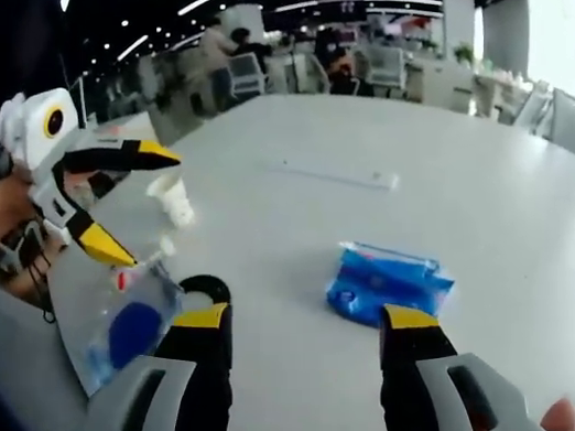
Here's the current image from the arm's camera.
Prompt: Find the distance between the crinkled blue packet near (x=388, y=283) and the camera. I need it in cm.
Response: 23.2

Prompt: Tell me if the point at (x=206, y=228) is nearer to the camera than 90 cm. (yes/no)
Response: yes

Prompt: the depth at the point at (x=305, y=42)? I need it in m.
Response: 2.629

